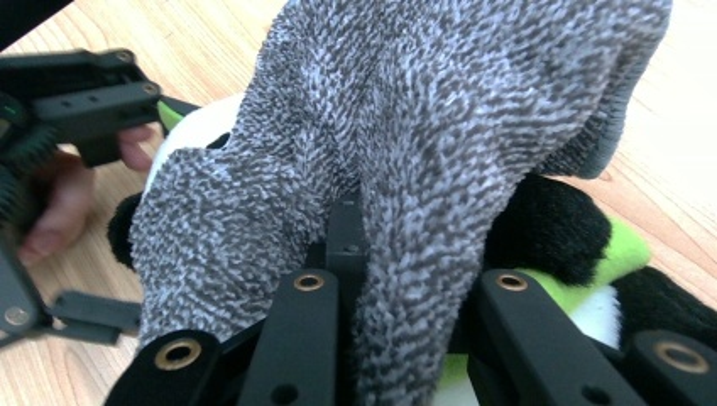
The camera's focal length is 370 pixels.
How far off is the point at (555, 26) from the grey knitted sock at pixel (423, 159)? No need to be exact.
Approximately 4 centimeters

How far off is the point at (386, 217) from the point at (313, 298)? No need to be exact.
Approximately 2 centimeters

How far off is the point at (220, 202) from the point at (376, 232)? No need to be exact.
Approximately 5 centimeters

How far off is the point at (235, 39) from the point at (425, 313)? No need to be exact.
Approximately 27 centimeters

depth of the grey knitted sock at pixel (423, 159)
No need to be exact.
Approximately 7 centimeters

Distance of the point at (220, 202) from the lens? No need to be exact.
Approximately 10 centimeters

